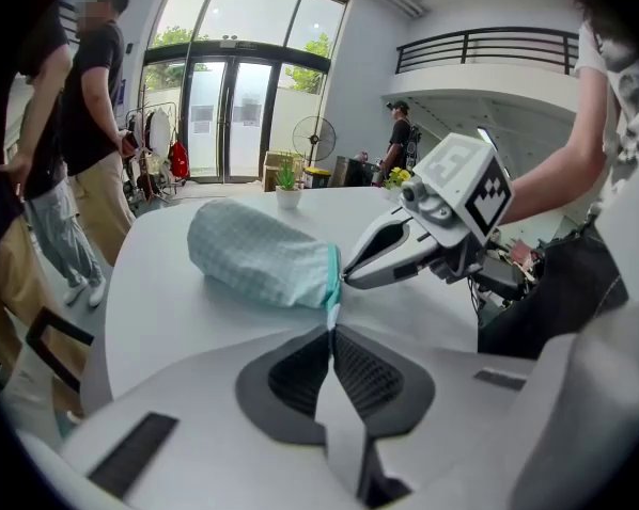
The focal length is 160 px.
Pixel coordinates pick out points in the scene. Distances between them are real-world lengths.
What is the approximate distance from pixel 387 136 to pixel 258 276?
407.5 cm

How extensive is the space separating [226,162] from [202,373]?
3.448 m

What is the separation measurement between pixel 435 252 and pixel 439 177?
70 millimetres

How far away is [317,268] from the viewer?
0.209 metres

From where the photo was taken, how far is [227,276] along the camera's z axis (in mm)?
162

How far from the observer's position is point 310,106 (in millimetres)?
2353

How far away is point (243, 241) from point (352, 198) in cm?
49.6

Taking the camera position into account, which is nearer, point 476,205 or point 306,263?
point 476,205

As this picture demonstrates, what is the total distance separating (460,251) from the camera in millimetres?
122

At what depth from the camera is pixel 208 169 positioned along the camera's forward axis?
98.01 inches

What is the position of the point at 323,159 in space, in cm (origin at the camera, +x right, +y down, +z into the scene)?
(5.7, -184.9, 280.8)

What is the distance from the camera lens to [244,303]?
6.56 inches

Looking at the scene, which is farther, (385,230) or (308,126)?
(308,126)

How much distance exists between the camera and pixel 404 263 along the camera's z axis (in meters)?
0.137

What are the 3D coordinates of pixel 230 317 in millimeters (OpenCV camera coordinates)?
(-92, 65, 150)

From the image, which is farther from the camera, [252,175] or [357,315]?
[252,175]

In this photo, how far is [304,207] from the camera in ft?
1.364

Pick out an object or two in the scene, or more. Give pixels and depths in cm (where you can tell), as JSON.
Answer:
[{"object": "zipper", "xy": [330, 311]}, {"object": "pouch", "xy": [265, 257], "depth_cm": 18.5}]
